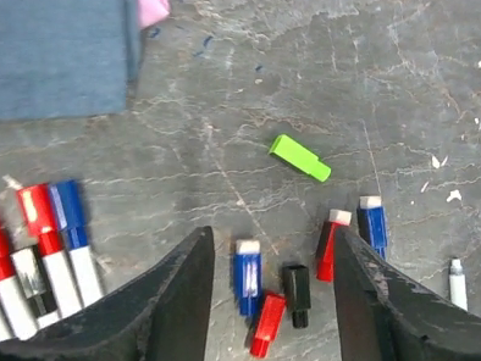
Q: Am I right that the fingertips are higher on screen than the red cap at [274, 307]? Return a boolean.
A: true
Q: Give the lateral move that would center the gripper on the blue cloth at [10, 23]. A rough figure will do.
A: 0.11 m left
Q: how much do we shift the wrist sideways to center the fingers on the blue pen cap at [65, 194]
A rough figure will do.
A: 0.10 m left
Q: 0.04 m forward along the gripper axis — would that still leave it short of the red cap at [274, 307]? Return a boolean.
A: false
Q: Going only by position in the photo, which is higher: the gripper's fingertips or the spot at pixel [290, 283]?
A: the gripper's fingertips
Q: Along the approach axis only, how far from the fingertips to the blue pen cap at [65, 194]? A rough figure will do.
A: approx. 0.06 m
